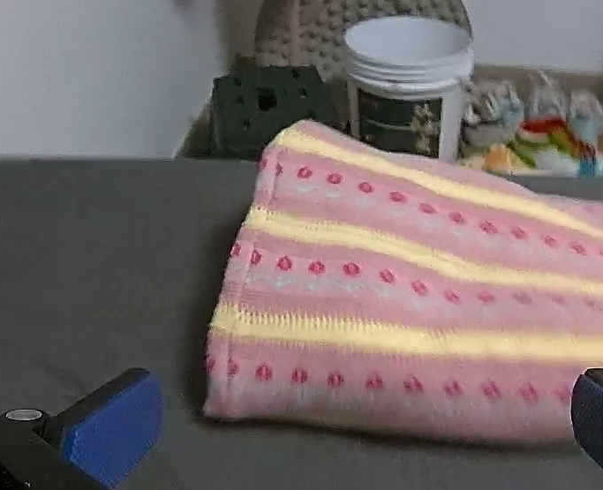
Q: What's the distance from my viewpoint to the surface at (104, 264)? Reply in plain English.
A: The estimated depth of the surface at (104, 264) from the camera is 33.6 centimetres.
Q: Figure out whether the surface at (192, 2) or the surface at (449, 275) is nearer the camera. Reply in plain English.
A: Of the surface at (449, 275) and the surface at (192, 2), the lower depth value goes to the surface at (449, 275).
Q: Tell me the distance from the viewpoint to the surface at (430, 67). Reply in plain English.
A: The depth at the surface at (430, 67) is 106.7 centimetres.
